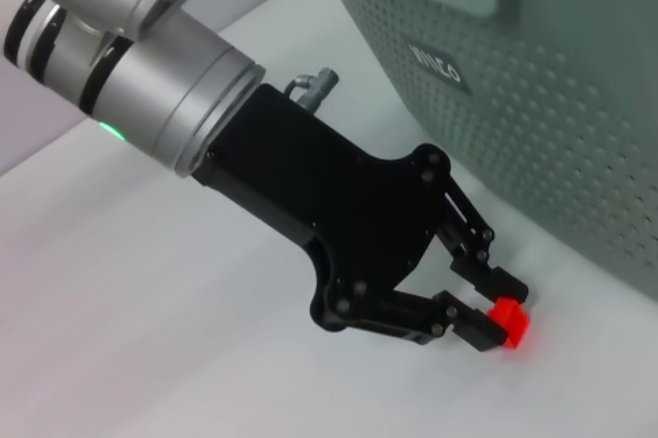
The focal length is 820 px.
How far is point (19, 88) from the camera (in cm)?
69.5
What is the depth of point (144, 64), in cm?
28.9
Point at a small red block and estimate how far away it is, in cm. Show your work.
Pixel: (507, 319)
Edges: (499, 297), (521, 343)
Span in the image = sqrt((521 - 499)**2 + (343 - 297)**2) = 51 px
Actual span ~ 2.1 cm
Depth = focal length * actual span / span in the image = 820 * 2.1 / 51 = 33.8 cm
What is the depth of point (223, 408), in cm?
40.7
